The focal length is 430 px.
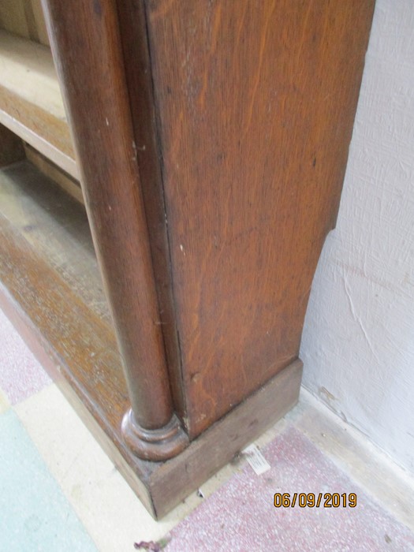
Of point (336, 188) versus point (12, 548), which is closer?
point (336, 188)

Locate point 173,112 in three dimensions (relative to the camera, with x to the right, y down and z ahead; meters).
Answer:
(-0.03, -0.14, 0.36)

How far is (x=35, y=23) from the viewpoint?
0.85 metres

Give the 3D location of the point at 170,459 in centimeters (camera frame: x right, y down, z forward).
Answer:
(-5, 28, 65)

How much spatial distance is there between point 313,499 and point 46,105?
2.41 feet

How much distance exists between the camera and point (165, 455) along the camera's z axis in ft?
2.09

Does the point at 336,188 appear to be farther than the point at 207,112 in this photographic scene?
Yes

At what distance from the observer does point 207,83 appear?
37cm

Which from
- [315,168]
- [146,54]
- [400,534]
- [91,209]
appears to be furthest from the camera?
[400,534]

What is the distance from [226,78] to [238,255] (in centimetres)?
20

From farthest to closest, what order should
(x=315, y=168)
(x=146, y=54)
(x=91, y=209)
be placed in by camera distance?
(x=315, y=168)
(x=91, y=209)
(x=146, y=54)

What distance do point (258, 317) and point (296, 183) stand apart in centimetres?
20

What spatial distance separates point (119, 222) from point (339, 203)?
1.12 ft

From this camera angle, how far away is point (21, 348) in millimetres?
1020

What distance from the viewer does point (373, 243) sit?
603 millimetres

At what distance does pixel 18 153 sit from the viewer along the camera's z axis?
131 cm

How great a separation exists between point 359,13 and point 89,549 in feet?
2.70

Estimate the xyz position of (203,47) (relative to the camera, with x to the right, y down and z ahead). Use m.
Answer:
(0.00, -0.18, 0.35)

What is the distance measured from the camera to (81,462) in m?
0.80

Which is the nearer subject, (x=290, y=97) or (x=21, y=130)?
(x=290, y=97)

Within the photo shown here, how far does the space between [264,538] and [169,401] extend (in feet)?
0.96

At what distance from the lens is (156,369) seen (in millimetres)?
561

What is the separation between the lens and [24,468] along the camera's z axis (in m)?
0.79
